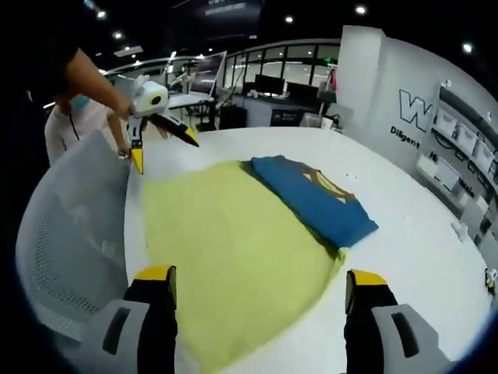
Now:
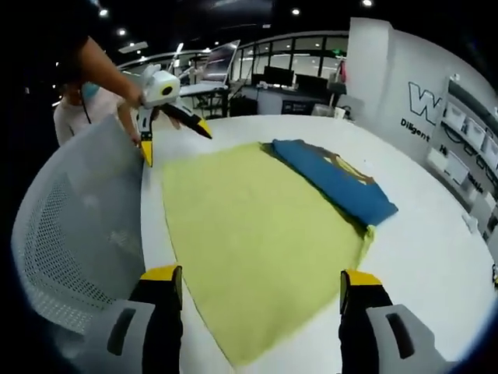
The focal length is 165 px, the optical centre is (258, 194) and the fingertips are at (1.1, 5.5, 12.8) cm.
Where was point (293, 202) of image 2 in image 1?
[265, 223]
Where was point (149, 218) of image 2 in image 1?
[131, 234]
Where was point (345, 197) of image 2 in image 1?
[319, 217]
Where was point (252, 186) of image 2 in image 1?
[227, 207]
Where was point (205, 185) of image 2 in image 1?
[183, 206]
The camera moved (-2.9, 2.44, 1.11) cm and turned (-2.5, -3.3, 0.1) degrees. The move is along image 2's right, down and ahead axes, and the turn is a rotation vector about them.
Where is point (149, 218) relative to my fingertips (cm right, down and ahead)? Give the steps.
In image 1: (131, 234)
Lens distortion: too large to triangulate
Estimated depth ≈ 20.9 cm
Right of the camera ≈ -16.6 cm
Down from the camera ≈ 3.6 cm
Offset = (right, down, depth) - fingertips = (-16.6, 3.6, 20.9) - (1.1, 5.5, 12.8) = (-17.7, -1.9, 8.1) cm
Between the fingers? no
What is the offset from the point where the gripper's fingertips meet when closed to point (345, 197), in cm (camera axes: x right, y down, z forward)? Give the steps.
In image 1: (319, 217)
Lens distortion: too large to triangulate
Estimated depth ≈ 27.4 cm
Right of the camera ≈ 16.1 cm
Down from the camera ≈ 0.5 cm
Offset = (right, down, depth) - fingertips = (16.1, 0.5, 27.4) - (1.1, 5.5, 12.8) = (15.0, -5.0, 14.6) cm
Between the fingers? no
